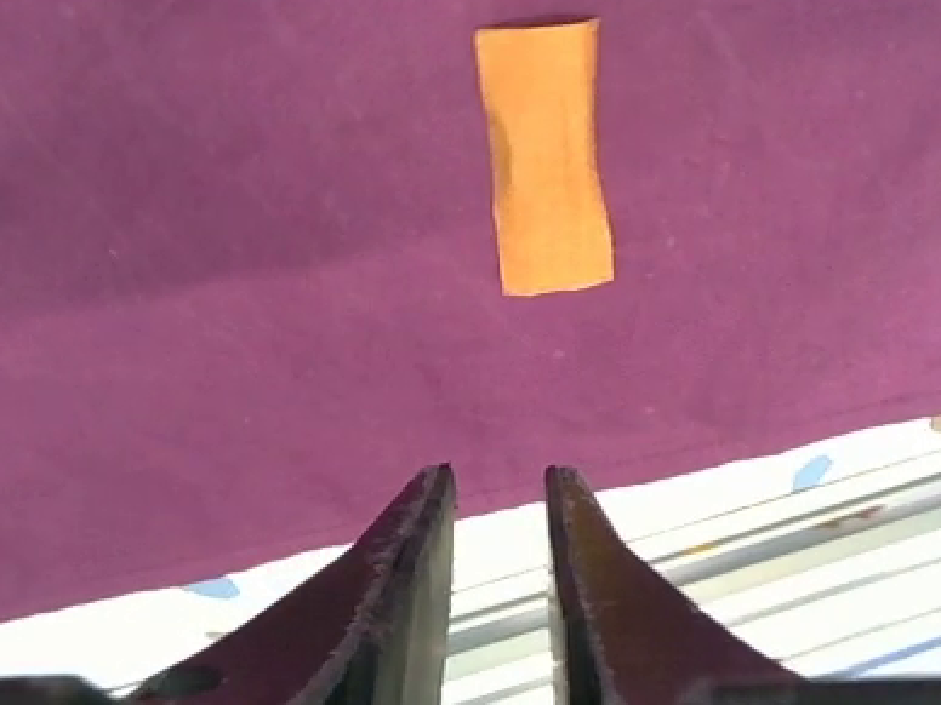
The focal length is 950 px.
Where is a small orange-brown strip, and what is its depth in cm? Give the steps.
Pixel: (534, 69)
Endpoints: (494, 162), (595, 155)
Span in pixels = sqrt((595 - 494)^2 + (162 - 155)^2) = 101 px
Real span: about 2.0 cm
Depth = focal length * real span / span in pixels = 950 * 2.0 / 101 = 18.8 cm
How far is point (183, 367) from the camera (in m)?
0.192
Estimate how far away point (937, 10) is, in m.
0.194
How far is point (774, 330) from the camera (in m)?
0.231
